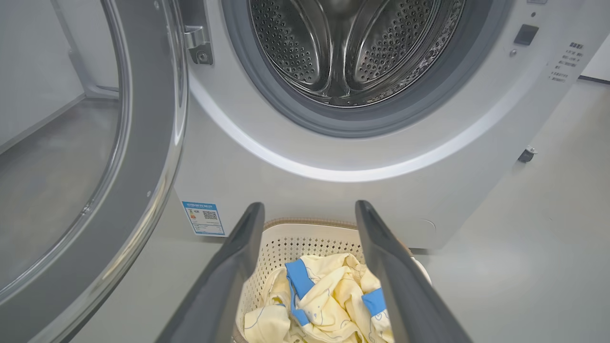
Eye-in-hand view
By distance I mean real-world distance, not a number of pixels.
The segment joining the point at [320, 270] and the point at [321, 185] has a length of 16.5cm.
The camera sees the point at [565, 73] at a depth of 26.7cm.
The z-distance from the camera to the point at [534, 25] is 24.9cm.
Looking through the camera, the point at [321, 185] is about 39.2cm away.
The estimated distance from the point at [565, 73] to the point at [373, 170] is 26.3cm.
